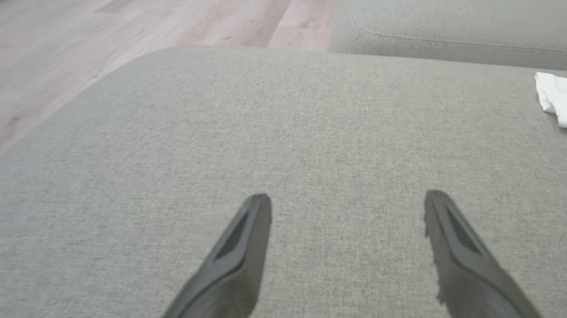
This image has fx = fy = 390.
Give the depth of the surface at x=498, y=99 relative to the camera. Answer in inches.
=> About 12 in from the camera.
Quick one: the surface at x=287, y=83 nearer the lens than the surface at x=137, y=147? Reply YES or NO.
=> NO.
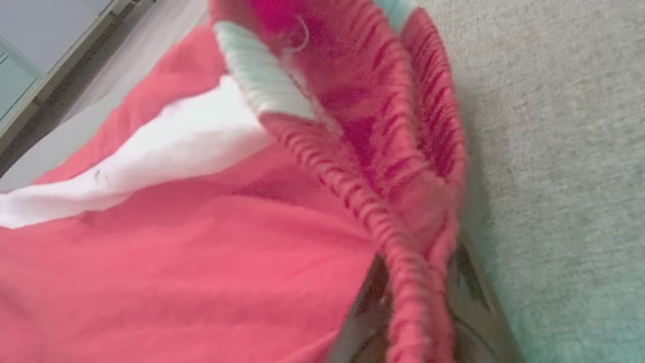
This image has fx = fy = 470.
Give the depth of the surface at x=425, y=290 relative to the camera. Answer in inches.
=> About 3 in from the camera.
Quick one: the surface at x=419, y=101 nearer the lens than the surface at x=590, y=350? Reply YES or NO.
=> NO.
